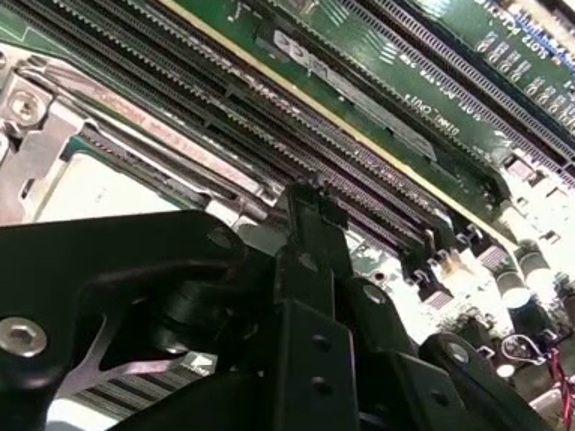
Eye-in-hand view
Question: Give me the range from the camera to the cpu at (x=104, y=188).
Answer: In this image, the depth of the cpu at (x=104, y=188) is roughly 16.5 centimetres.

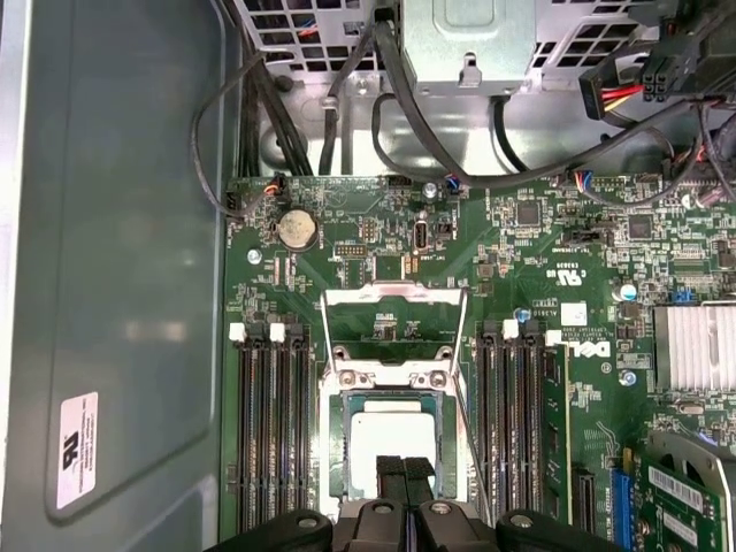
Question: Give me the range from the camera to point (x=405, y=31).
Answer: In this image, the depth of point (x=405, y=31) is roughly 16.6 centimetres.

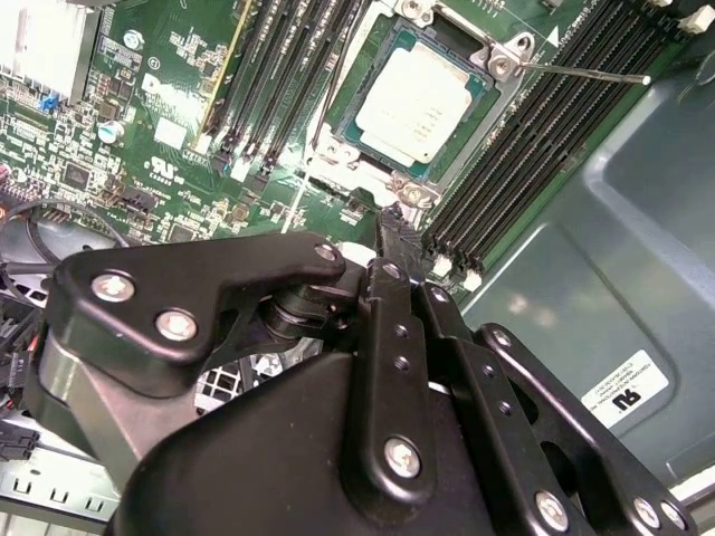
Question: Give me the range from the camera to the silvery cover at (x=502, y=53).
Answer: In this image, the depth of the silvery cover at (x=502, y=53) is roughly 19.0 centimetres.

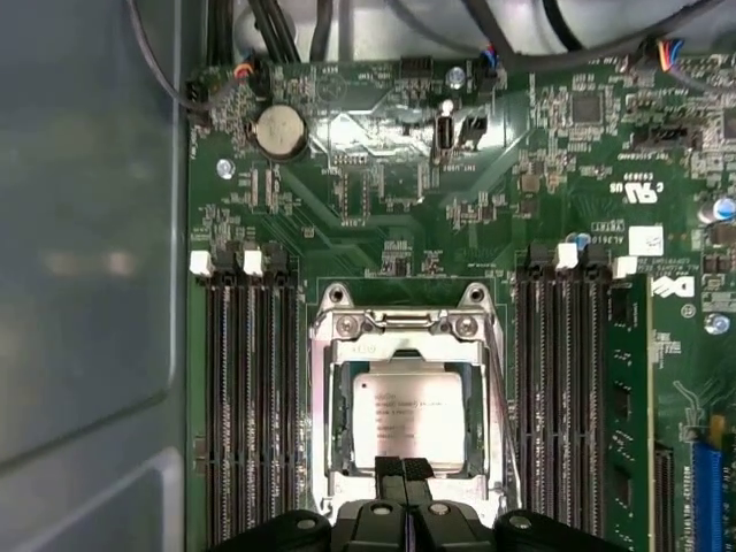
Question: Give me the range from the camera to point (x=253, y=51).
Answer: In this image, the depth of point (x=253, y=51) is roughly 20.5 centimetres.

